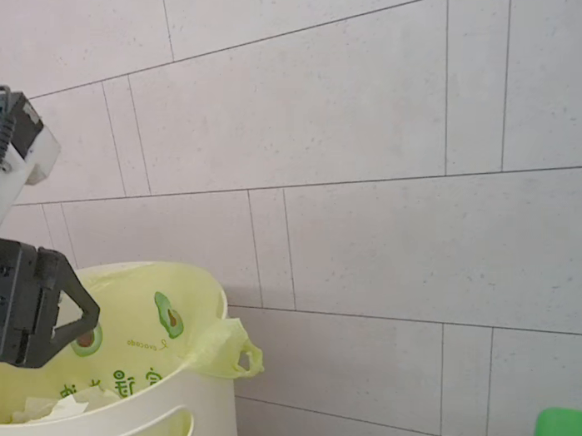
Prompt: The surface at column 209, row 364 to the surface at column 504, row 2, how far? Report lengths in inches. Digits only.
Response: 12.7

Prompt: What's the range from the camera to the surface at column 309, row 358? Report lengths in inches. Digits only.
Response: 25.8

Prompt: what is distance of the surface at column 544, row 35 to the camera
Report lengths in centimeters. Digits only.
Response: 51.5

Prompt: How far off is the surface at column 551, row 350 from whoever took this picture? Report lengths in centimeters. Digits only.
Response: 58.1

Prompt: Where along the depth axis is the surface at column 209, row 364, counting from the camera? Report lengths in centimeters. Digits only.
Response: 37.6

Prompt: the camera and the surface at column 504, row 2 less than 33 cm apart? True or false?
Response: false

